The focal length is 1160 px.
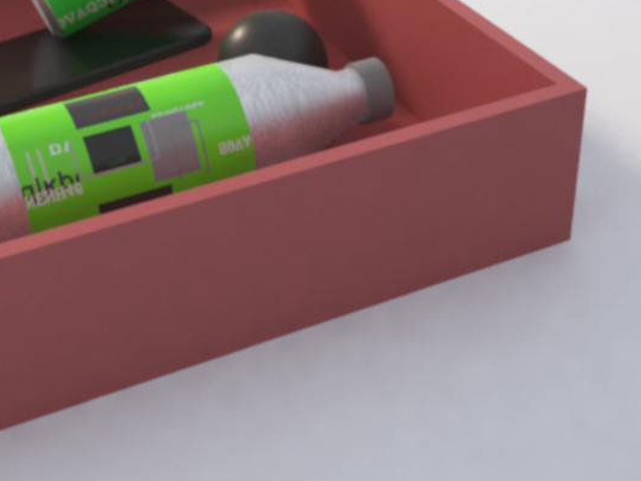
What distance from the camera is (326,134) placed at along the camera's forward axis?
0.537m

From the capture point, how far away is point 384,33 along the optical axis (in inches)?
23.84

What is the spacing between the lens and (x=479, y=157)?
46.5 centimetres

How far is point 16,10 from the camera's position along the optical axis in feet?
2.388

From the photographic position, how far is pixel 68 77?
63.3cm

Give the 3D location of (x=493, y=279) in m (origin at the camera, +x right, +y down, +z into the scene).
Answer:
(0.073, 0.017, 0.494)

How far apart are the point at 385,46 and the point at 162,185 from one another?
0.168m

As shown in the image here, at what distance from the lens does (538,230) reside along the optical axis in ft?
1.649

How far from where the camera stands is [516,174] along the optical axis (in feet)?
1.571

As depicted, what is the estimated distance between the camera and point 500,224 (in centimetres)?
49.0

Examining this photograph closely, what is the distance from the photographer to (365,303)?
0.480m

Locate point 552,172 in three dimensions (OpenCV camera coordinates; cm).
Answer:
(9.6, -2.8, 48.7)

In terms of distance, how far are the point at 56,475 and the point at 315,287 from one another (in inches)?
4.88

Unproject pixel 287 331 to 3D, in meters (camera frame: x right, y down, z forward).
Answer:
(-0.013, 0.037, 0.469)
